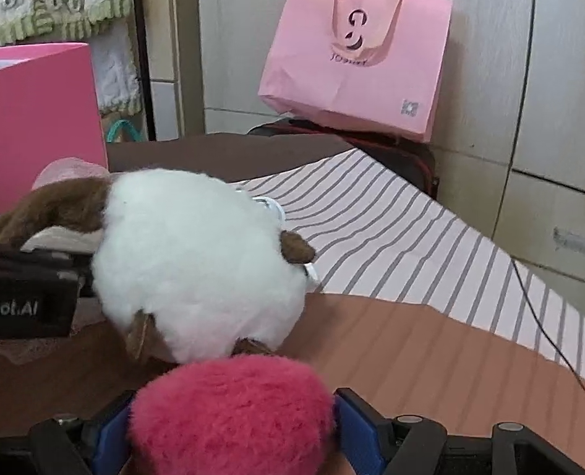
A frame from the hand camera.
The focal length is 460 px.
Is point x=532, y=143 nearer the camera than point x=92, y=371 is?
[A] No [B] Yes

A

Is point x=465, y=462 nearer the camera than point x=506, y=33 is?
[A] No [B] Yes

B

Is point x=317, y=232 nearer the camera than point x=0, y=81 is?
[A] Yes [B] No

B

